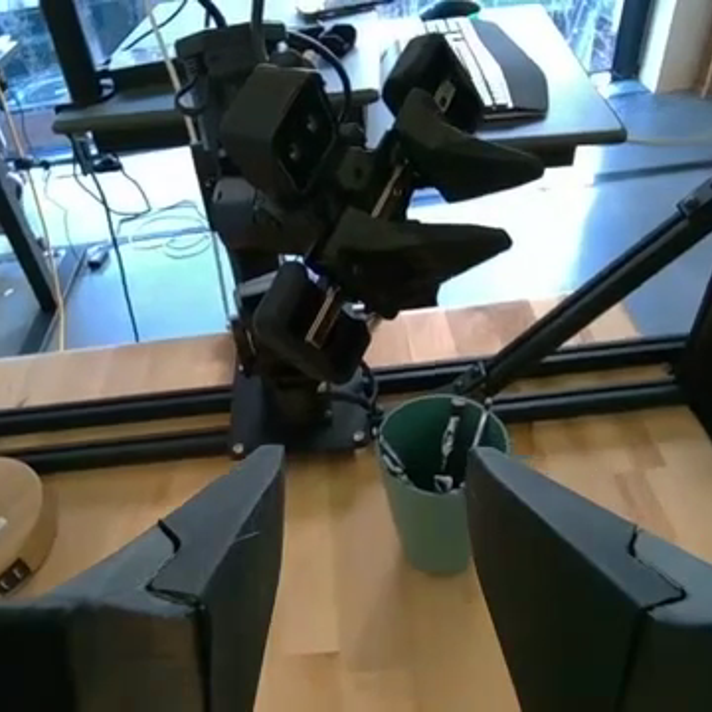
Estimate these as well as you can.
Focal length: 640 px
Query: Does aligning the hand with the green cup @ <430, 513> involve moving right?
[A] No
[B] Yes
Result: [B]
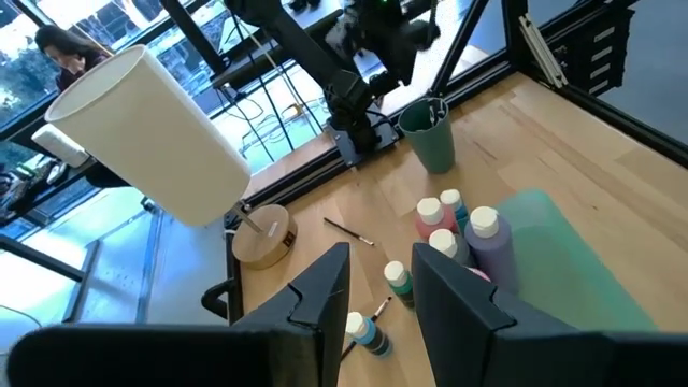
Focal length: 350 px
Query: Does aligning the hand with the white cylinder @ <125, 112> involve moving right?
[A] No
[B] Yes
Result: [A]
